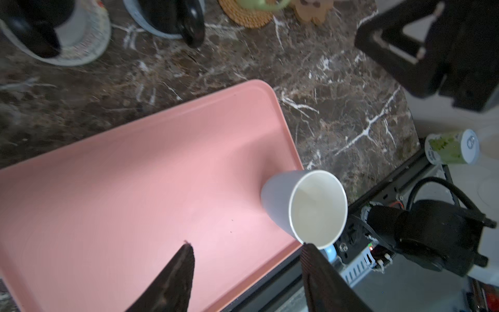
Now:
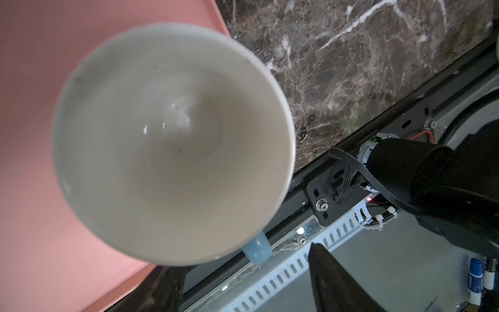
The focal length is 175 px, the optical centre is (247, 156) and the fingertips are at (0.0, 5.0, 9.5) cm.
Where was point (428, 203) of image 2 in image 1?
[403, 246]
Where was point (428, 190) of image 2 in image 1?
[401, 239]
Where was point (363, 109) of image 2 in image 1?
[359, 187]
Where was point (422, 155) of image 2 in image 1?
[395, 216]
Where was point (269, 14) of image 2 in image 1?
[311, 140]
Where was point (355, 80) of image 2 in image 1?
[353, 171]
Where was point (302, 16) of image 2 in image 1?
[325, 141]
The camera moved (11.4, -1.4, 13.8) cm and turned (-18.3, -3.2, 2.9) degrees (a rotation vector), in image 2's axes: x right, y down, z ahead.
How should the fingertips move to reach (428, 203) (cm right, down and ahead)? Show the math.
In image 1: (403, 246)
Lens distortion: small, but non-square pixels can throw off triangulation
Depth by eye ≈ 14.8 cm
Right of the camera ≈ 15.5 cm
Down from the camera ≈ 3.8 cm
Offset = (right, down, depth) − fingertips = (15.5, 3.8, 14.8) − (0.0, 5.0, 9.5) = (15.5, -1.2, 5.3) cm
Would closing now pinch that exact spot? no
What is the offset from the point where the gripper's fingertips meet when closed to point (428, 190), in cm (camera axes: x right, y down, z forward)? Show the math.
In image 1: (401, 239)
Lens distortion: small, but non-square pixels can throw off triangulation
Depth by eye ≈ 15.3 cm
Right of the camera ≈ 16.0 cm
Down from the camera ≈ 2.8 cm
Offset = (right, down, depth) − fingertips = (16.0, 2.8, 15.3) − (0.0, 5.0, 9.5) = (16.0, -2.2, 5.8) cm
Would closing now pinch that exact spot? no
